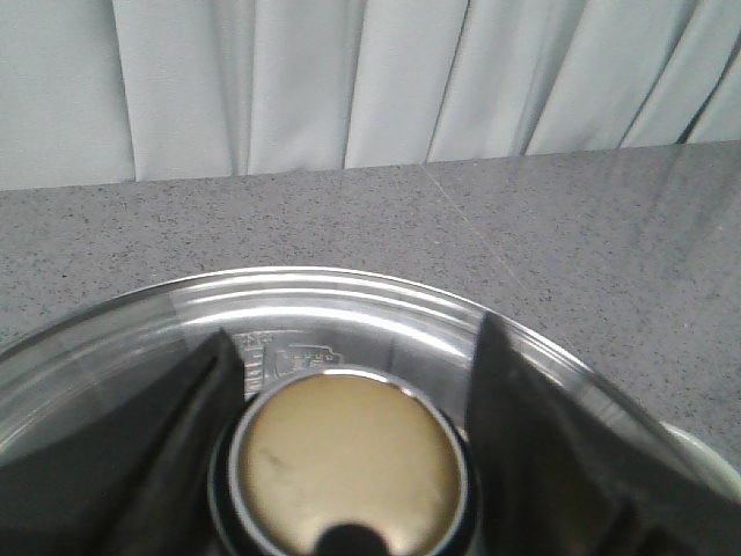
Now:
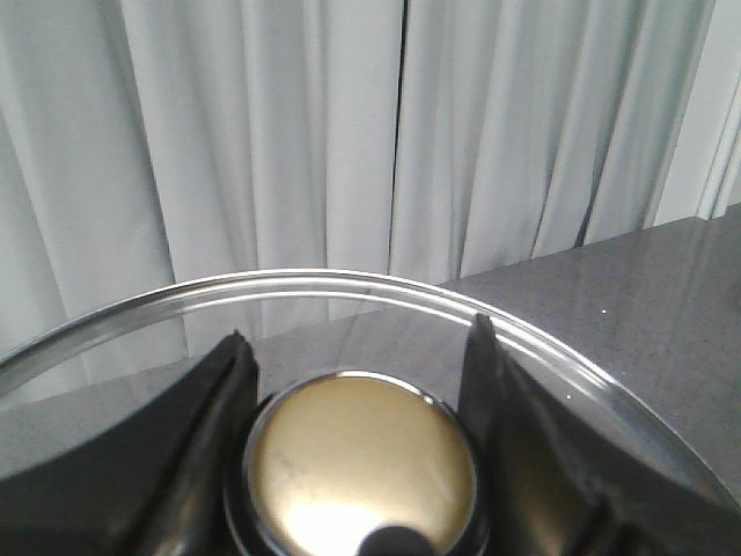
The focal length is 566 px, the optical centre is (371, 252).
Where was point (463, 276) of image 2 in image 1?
[531, 153]
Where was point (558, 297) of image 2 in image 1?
[658, 200]
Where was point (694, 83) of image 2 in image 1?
out of view
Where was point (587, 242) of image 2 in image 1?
[692, 141]
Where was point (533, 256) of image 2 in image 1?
[624, 144]
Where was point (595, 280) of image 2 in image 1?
[705, 188]
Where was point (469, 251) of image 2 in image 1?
[549, 118]
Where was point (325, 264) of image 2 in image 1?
[353, 91]
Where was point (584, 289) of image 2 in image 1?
[690, 196]
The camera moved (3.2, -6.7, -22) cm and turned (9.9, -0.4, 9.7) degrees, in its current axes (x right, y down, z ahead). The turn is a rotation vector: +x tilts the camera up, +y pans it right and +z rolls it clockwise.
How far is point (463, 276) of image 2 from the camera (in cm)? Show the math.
Match in image 1: (531, 153)
Lens distortion: small
Corrected for the turn = (531, 153) rotated by (-9.9, 0.4, -9.7) degrees = (522, 226)
Shift in x = 522 - 463 = 59 px
Pixels from centre = 522 - 371 = 151 px
Depth = (focal length × move right - pixels from centre × move ahead) / shift = (566 × 3.2 - 151 × (-22)) / 59 = (1811.2 - (-3322)) / 59 = 5133.2 / 59 = 87.0 cm
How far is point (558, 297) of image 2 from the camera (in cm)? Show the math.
Match in image 1: (658, 200)
Lens distortion: small
Corrected for the turn = (658, 200) rotated by (-9.9, 0.4, -9.7) degrees = (656, 250)
Shift in x = 656 - 558 = 98 px
Pixels from centre = 656 - 371 = 285 px
Depth = (focal length × move right - pixels from centre × move ahead) / shift = (566 × 3.2 - 285 × (-22)) / 98 = (1811.2 - (-6270)) / 98 = 8081.2 / 98 = 82.5 cm
